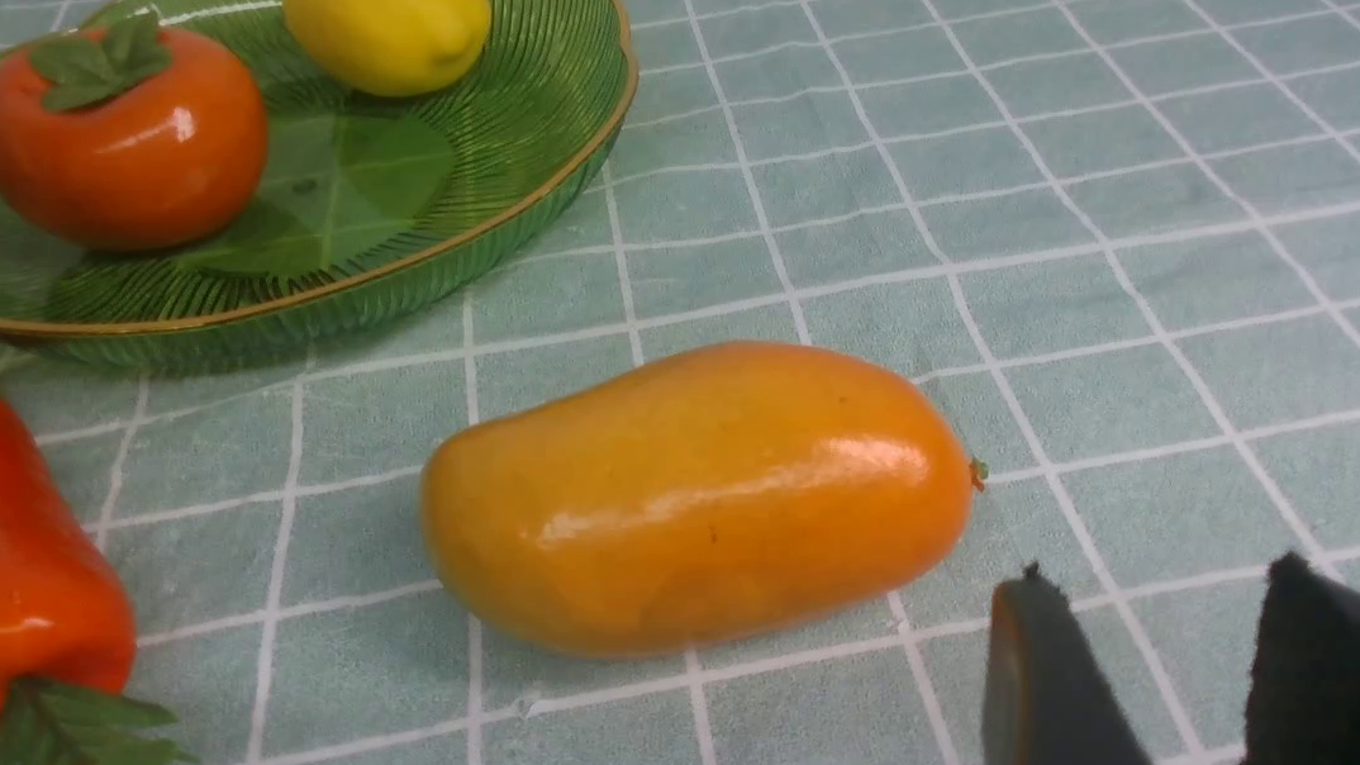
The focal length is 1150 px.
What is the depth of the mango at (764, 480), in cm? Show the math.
Actual size ≈ 11.2 cm
Opposite edges: (437, 574), (950, 428)
Apparent size = √((950 - 437)² + (574 - 428)²) = 533 px
Depth = focal length · actual size / apparent size = 1150 · 11.2 / 533 = 24.2 cm
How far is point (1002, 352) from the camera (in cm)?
31.5
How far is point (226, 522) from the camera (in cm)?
29.7
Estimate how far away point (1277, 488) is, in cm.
27.1
